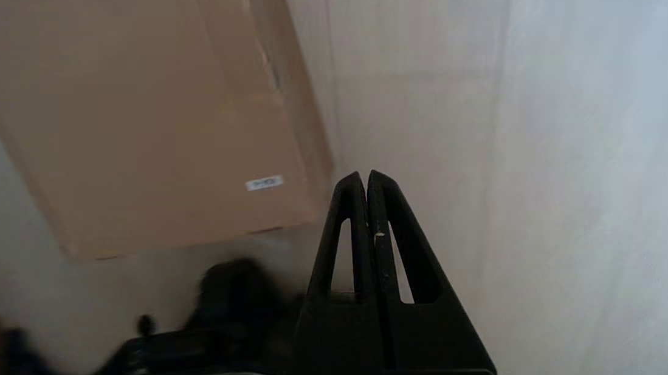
**Question:** I'd like the distance from the camera to the shoebox seen at (136, 118). Give it in mm.
**Answer:** ~428 mm

**Question:** How far is point (186, 153) from me, looking through this camera in mm?
**Answer:** ~438 mm

**Question:** Compute the depth of point (16, 128) in camera coordinates. Give it in mm.
**Answer:** ~451 mm

**Question:** Give the depth of point (86, 161) relative to the camera. Give it in mm.
**Answer:** ~457 mm

**Question:** What's the depth to point (282, 295) in mm?
**Answer:** ~683 mm

**Question:** Is point (104, 103) at a shallower depth than point (188, 349)?
**Answer:** Yes

**Question:** depth from camera for point (259, 166)
Give it in mm.
**Answer:** ~436 mm

